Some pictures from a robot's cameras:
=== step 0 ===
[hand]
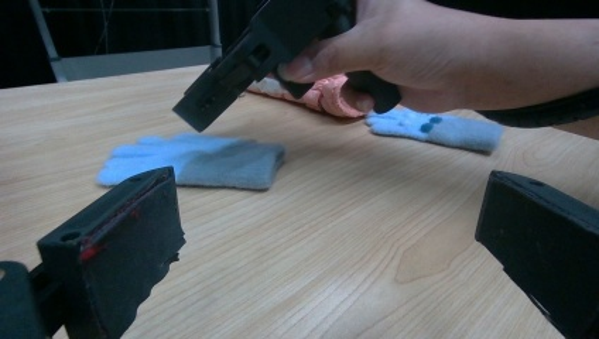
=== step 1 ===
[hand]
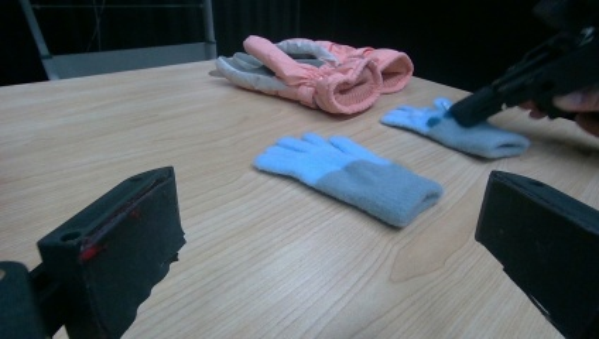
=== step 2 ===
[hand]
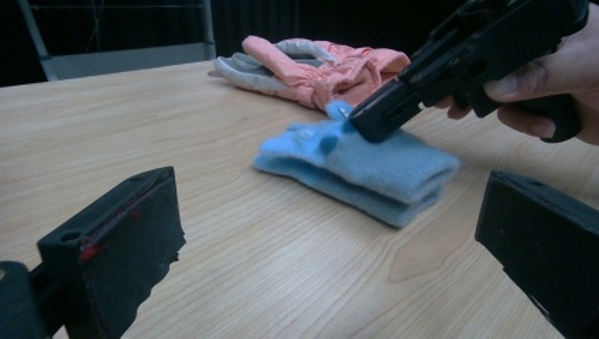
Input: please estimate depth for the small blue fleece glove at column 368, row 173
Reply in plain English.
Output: Depth: 18.8 centimeters.
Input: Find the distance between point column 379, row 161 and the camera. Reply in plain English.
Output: I'd say 19.0 centimeters.
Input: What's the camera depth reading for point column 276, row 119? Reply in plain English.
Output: Around 32.6 centimeters.
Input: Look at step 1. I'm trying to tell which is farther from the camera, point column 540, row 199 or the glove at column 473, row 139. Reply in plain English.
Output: The glove at column 473, row 139 lies farther out.
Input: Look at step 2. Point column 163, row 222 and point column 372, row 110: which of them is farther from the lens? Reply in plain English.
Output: Farther: point column 372, row 110
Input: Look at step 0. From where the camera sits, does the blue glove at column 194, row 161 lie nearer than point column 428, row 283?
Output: no
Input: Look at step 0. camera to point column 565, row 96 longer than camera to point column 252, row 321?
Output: yes
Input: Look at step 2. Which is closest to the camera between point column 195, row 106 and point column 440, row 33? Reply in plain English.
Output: I'd say point column 440, row 33.
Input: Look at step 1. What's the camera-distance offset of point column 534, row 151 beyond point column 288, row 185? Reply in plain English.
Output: Estimated 6.7 centimeters.
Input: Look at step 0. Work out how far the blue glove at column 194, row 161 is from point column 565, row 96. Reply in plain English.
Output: Roughly 24.0 centimeters in a straight line.
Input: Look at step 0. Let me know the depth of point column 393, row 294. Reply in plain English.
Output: 15.2 centimeters.
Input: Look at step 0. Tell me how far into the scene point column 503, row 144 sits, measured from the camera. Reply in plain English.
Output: It's 30.6 centimeters away.
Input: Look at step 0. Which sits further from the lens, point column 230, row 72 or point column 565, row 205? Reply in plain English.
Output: Point column 230, row 72 is further.
